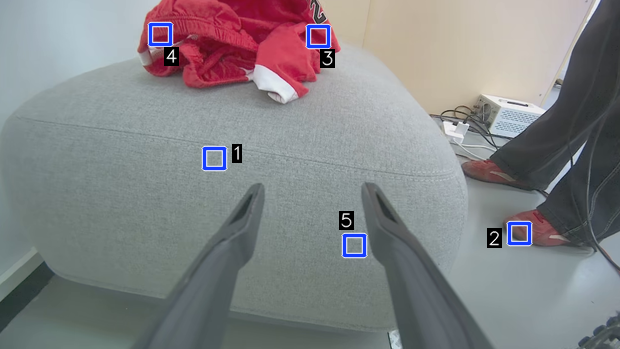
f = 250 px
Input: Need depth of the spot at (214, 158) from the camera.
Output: 227 millimetres
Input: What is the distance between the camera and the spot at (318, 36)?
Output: 318 millimetres
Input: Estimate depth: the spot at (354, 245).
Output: 234 millimetres
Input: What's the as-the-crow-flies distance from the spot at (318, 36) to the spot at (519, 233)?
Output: 685 millimetres
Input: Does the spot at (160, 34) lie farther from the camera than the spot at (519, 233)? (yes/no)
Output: no
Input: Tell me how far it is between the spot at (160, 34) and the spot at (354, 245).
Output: 293 millimetres
